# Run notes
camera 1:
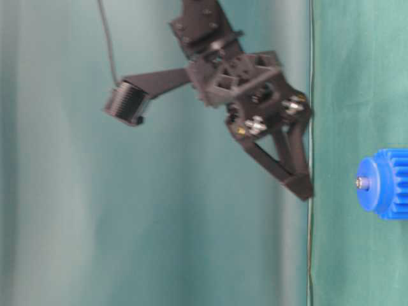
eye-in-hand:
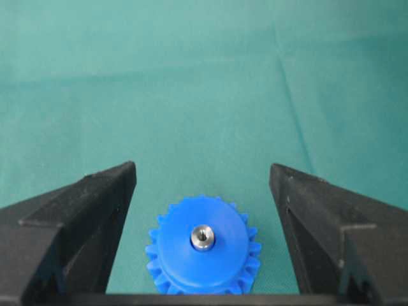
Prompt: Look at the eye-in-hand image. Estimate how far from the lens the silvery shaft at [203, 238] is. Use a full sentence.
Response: The silvery shaft at [203, 238] appears at a camera distance of 21.8 cm.

